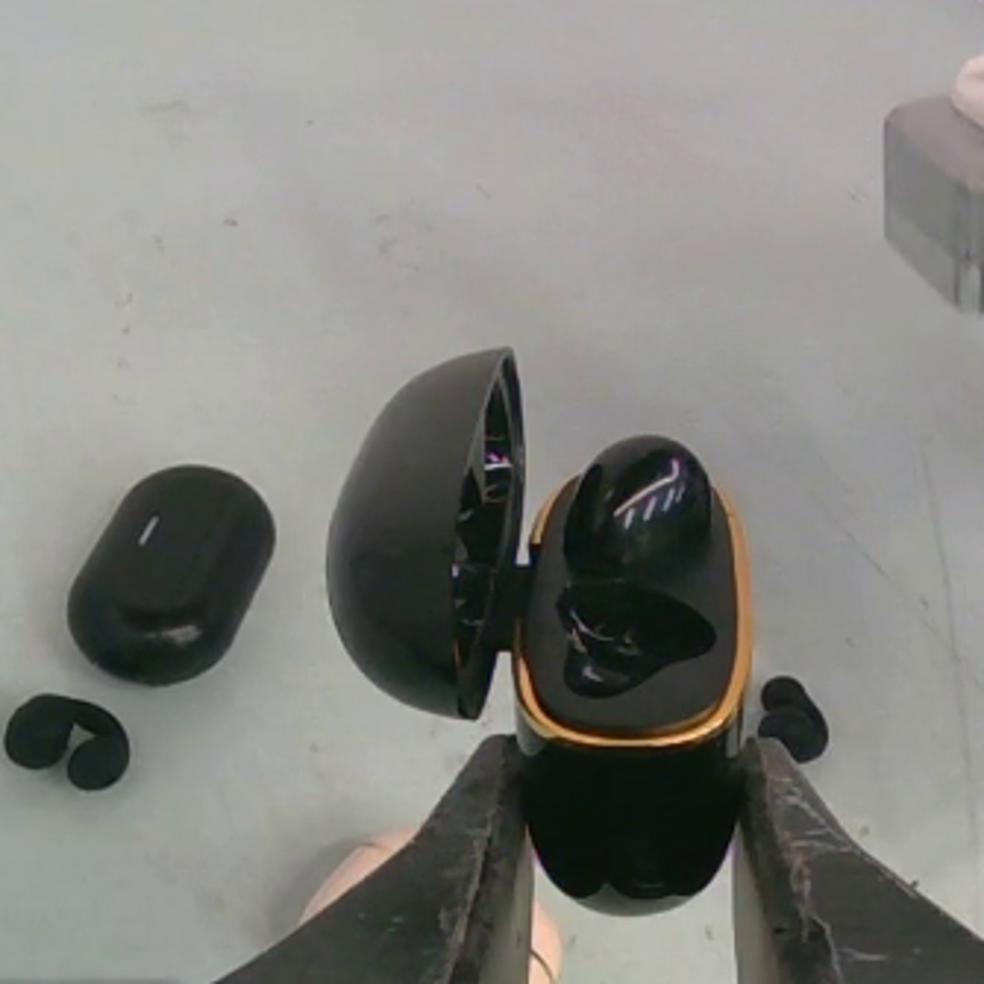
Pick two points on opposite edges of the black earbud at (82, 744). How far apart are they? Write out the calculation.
Actual span ≈ 2.6 cm
Endpoints: (13, 719), (129, 762)
Apparent span = sqrt((129 - 13)^2 + (762 - 719)^2) = 124 px
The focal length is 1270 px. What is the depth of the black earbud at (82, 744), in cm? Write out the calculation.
Depth = focal length * actual span / apparent span = 1270 * 2.6 / 124 = 26.6 cm
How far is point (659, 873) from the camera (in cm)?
12.6
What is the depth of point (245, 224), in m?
0.438
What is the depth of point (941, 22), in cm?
79.4
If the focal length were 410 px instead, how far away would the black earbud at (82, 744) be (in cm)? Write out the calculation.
Depth = focal length * actual span / apparent span = 410 * 2.6 / 124 = 8.6 cm
